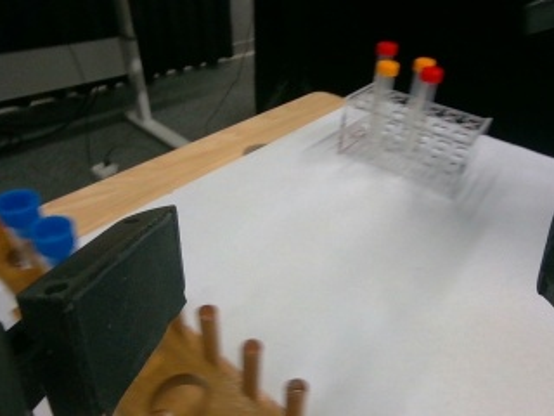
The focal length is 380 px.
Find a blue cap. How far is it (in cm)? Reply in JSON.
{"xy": [16, 203], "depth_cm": 17.1}
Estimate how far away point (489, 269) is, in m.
0.340
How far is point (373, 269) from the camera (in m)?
0.327
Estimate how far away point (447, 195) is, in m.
0.429
